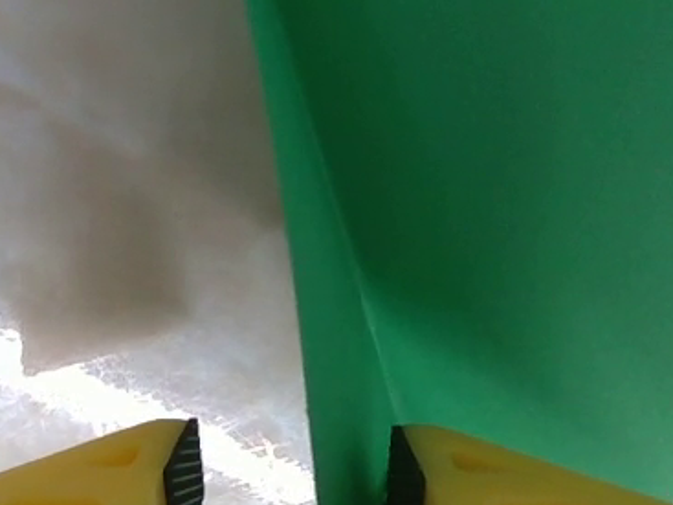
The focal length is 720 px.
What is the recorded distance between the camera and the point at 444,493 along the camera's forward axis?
0.245ft

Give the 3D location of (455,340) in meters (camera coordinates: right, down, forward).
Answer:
(0.019, 0.014, 0.122)

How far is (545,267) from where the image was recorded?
0.399 feet

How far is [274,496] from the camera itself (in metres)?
0.128

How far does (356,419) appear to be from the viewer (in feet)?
0.340

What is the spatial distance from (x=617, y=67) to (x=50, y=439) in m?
0.105

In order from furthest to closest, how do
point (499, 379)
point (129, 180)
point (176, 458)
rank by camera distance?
point (499, 379)
point (129, 180)
point (176, 458)

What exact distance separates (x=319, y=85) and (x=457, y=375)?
55 millimetres

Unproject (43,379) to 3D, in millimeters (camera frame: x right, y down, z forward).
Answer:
(-45, 19, 109)

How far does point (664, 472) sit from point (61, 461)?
11.9cm

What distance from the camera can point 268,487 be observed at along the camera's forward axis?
0.127 metres

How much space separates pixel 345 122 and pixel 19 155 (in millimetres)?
46

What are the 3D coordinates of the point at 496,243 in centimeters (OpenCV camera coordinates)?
(2.5, -0.2, 11.8)

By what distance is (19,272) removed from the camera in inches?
4.01

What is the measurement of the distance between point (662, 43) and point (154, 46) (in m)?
0.077

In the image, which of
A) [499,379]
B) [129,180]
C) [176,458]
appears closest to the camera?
[176,458]

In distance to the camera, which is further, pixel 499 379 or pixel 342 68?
pixel 499 379

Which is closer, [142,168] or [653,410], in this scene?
[142,168]

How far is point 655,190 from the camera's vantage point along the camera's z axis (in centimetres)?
12.1

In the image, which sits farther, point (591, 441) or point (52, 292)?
point (591, 441)

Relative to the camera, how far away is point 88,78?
9.4cm

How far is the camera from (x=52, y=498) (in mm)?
72
